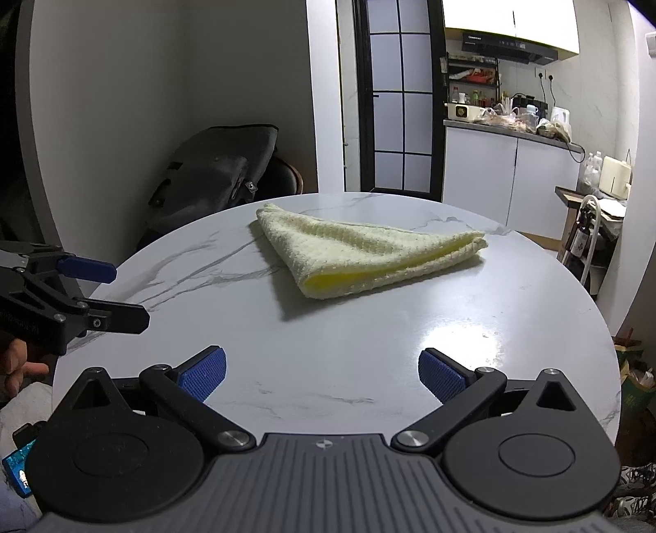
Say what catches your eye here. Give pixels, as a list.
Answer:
- towel (361, 253)
- small trolley (586, 230)

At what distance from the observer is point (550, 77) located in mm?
1445

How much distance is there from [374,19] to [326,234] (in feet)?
8.399

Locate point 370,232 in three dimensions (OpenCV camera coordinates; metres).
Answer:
(0.049, -0.051, 0.329)

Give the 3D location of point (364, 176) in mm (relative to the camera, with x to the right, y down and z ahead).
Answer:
(344, -903, 2574)

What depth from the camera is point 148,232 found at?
784 millimetres

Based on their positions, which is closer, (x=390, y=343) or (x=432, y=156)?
(x=390, y=343)

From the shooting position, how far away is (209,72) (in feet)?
2.654

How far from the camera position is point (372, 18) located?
179.5 centimetres

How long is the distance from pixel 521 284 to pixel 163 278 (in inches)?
15.14

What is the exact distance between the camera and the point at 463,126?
1.604 meters

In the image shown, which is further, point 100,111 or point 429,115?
point 429,115

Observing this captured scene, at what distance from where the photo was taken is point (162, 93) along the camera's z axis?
75.9 cm

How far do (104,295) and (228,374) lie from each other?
214 mm

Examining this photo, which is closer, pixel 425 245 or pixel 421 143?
pixel 425 245

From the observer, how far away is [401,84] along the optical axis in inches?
80.42

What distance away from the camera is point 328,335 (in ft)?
0.732

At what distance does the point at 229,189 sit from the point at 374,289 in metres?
0.609
